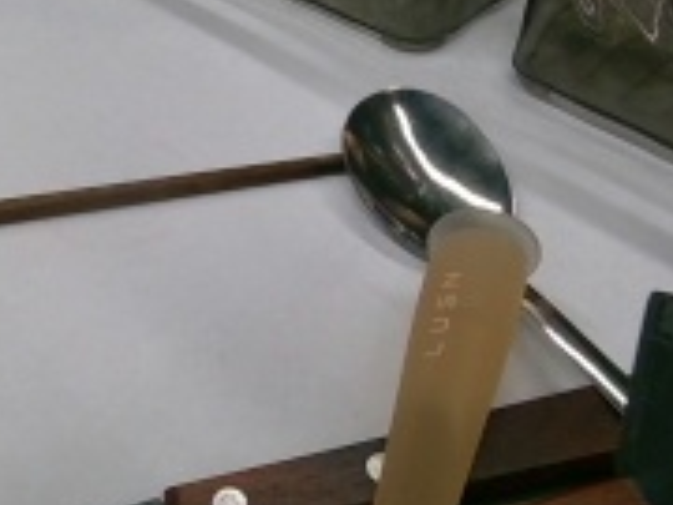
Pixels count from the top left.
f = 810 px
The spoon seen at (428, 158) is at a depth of one hundred eighty-four millimetres.
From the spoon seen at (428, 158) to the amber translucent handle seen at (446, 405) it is sixty-five millimetres.
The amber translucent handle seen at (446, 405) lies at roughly one hundred thirty-seven millimetres from the camera.
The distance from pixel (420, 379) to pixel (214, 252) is sixty millimetres.
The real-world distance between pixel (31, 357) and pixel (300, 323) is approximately fifty-six millimetres.
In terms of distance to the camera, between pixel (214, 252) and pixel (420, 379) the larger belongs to pixel (214, 252).
